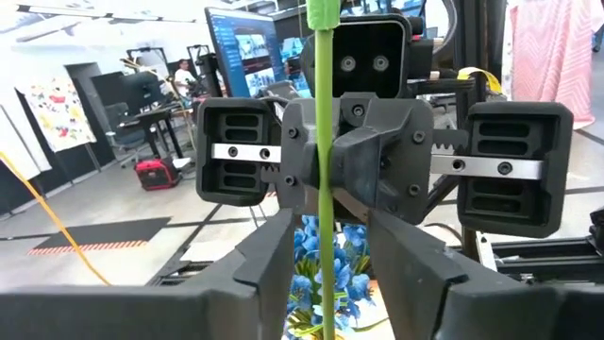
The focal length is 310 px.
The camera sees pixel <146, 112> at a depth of 4.12 m.
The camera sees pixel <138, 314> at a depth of 0.04 m.
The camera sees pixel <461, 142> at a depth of 0.15 m.
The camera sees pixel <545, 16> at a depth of 3.04 m.
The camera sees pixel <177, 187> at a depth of 4.07 m.
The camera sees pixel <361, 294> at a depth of 0.27 m.
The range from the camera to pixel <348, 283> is 0.27 m.
